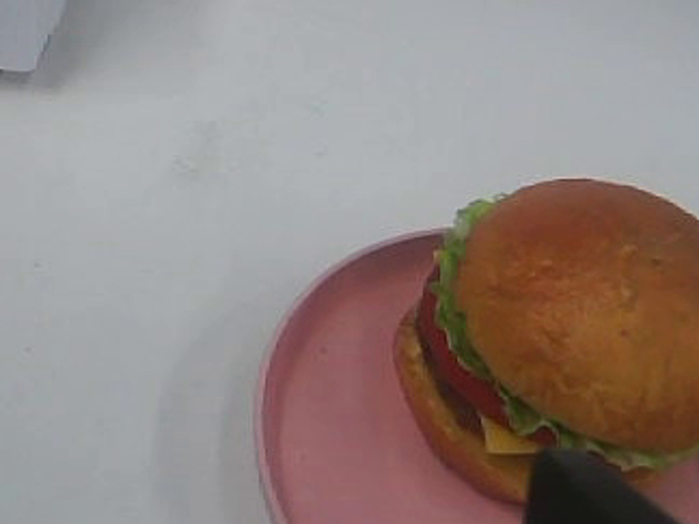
<question>Tell me the distance between the burger at (581,337) and the round pink plate at (376,494). Roughly is fine.</question>
<answer>9 cm</answer>
<question>Estimate depth: the burger at (581,337). Roughly is fine.</question>
<answer>35 cm</answer>
<question>Point (106,397) closer than point (620,175)? Reply YES or NO.</question>
<answer>YES</answer>
<question>Distance of the round pink plate at (376,494) from the lens? Roughly is fine.</question>
<answer>39 cm</answer>
<question>Point (139,458) is less than 60 cm from camera, true? Reply YES or NO.</question>
<answer>YES</answer>
<question>What depth does the camera see point (311,359) at? Roughly is fine.</question>
<answer>42 cm</answer>
